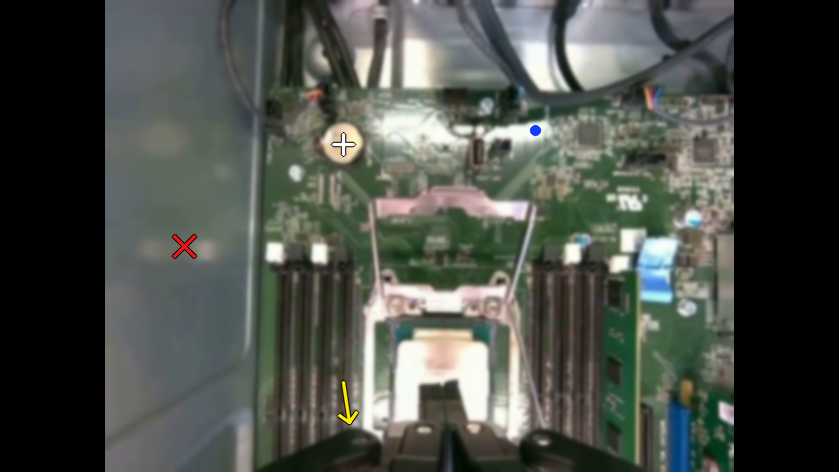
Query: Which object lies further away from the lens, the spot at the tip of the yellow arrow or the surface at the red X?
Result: The spot at the tip of the yellow arrow, I'd say.
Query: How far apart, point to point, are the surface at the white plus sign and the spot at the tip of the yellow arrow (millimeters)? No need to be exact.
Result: I'd say 135 millimeters.
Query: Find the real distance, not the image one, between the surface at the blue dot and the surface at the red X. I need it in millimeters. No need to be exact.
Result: That's roughly 163 millimeters.
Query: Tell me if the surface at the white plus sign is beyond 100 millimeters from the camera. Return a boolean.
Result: true
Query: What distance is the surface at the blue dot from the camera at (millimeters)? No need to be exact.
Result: 195 millimeters from the camera.
